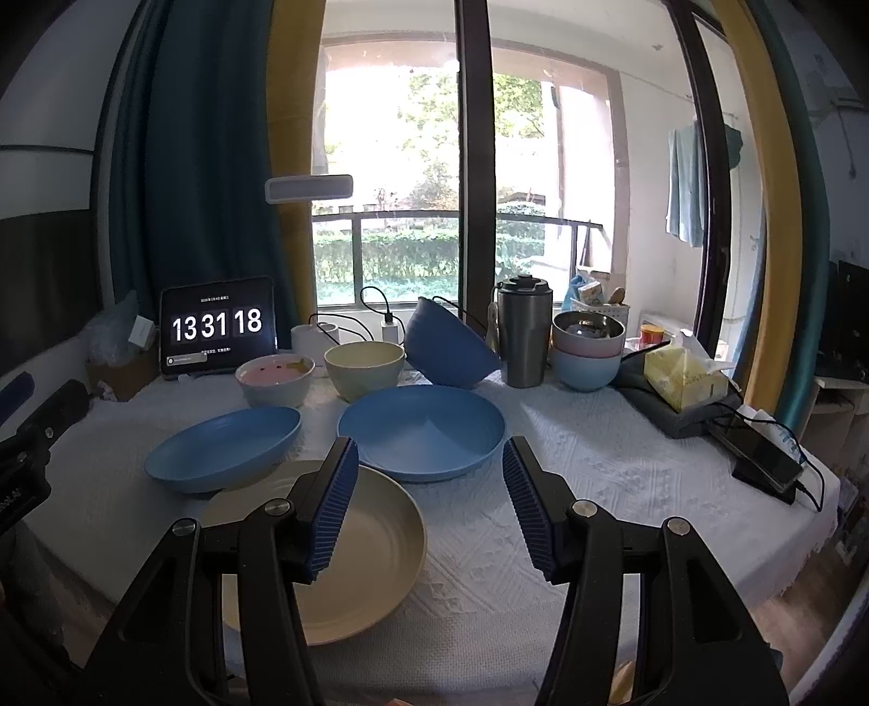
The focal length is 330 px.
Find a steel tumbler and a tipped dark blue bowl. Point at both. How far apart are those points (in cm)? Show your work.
Steel tumbler: at (524, 332), depth: about 48.2 cm
Tipped dark blue bowl: at (451, 342), depth: about 44.1 cm
Gap in the image plane: about 11.4 cm
Depth gap = 48.2 - 44.1 = 4.1 cm
Distance = sqrt(gap in the image plane^2 + depth gap^2) = sqrt(11.4^2 + 4.1^2) = 12.1 cm
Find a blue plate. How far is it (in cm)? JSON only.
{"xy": [223, 451], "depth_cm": 32.8}
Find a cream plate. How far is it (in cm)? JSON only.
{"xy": [373, 552], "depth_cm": 22.8}
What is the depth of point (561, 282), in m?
2.315
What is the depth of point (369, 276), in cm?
214.7
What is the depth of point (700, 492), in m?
0.241
